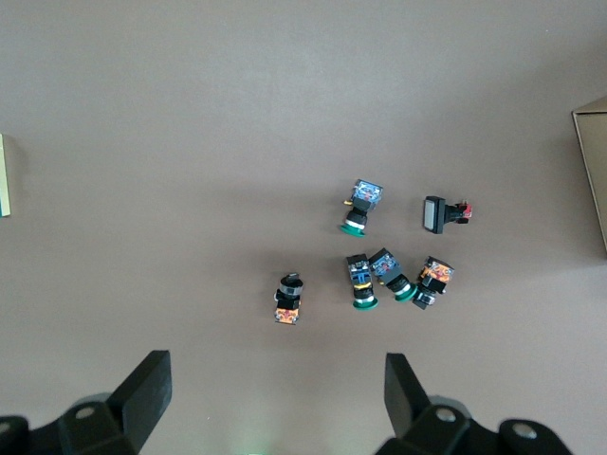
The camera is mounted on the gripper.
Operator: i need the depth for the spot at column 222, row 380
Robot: About 62.6 cm.
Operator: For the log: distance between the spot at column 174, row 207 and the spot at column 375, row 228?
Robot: About 30.2 cm.
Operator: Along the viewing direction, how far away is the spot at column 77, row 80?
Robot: About 50.4 cm.
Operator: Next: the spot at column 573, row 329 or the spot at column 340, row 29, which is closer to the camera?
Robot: The spot at column 340, row 29.
